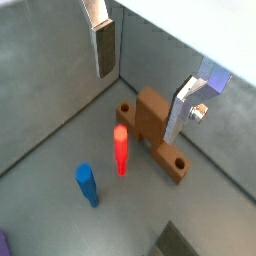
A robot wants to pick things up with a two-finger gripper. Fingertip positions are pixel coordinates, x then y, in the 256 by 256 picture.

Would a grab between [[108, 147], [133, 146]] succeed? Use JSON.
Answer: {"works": true}

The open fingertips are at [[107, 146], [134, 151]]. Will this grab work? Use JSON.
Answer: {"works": true}

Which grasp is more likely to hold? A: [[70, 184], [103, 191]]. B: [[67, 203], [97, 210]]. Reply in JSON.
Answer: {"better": "A", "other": "slips"}

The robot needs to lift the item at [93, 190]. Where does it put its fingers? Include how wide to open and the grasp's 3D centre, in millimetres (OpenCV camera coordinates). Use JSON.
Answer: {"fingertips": [[73, 193], [100, 175]], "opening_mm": 44, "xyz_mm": [-57, 62, 235]}

